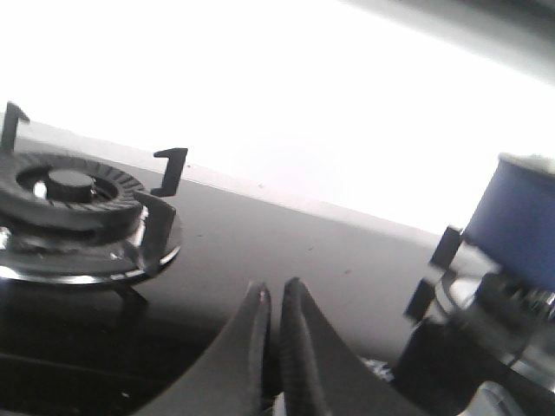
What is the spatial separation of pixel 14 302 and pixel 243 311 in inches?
8.13

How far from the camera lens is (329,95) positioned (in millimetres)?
593

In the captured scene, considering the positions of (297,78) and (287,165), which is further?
(287,165)

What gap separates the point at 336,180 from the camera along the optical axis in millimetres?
637

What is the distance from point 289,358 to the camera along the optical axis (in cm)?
8.7

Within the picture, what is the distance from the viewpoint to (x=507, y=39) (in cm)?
58.8

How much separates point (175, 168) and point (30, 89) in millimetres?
293

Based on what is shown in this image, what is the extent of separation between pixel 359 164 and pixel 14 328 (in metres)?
0.495

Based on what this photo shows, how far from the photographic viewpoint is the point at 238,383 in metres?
0.064

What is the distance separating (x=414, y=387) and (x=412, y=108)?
16.57 inches

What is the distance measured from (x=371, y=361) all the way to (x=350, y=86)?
39.7 centimetres

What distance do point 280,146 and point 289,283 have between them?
0.513 meters

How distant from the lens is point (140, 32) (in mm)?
545

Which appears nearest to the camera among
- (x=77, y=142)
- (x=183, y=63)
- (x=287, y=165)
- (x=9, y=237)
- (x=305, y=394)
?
(x=305, y=394)

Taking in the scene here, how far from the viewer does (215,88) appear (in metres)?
0.576

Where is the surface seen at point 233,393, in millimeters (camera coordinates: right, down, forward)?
(-6, 29, 61)

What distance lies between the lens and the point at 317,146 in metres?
0.616

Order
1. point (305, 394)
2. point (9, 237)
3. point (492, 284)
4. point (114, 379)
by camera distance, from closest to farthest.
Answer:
1. point (305, 394)
2. point (114, 379)
3. point (9, 237)
4. point (492, 284)

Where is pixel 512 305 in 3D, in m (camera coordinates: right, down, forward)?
(0.200, 0.099, 0.370)

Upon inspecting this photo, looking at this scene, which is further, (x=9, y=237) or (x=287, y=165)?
(x=287, y=165)

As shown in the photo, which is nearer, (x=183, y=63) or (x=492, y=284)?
(x=492, y=284)

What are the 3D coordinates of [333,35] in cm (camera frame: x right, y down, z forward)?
(7.3, -20.4, 56.7)

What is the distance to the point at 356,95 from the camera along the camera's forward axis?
0.596 metres
